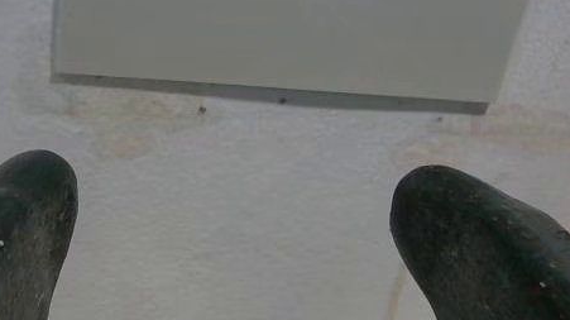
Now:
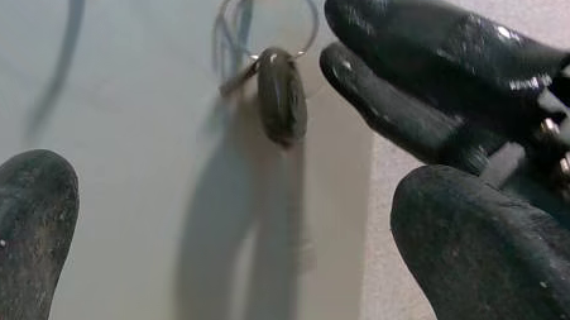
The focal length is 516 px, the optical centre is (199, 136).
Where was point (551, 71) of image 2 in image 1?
out of view
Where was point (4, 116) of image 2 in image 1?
out of view
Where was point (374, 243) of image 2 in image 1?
[523, 38]
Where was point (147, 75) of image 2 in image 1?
out of view
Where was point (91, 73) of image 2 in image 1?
out of view
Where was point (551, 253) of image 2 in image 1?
on the gripper
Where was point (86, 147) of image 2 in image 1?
out of view
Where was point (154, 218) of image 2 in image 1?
out of view
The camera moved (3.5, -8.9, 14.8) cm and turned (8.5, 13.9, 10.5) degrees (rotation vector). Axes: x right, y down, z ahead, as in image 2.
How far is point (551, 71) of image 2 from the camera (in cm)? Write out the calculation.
Match in image 1: out of view, so can't triangulate
Estimated depth ≈ 13.6 cm
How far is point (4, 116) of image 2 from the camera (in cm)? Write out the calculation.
Match in image 1: out of view, so can't triangulate
Estimated depth ≈ 15.2 cm
